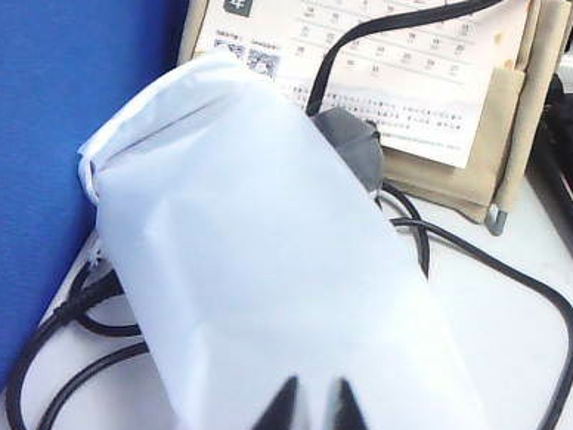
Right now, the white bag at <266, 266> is 5.5 in from the gripper tips.
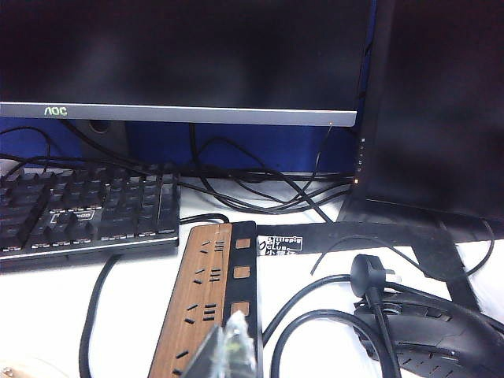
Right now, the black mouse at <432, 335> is 8.7 in from the gripper tips.
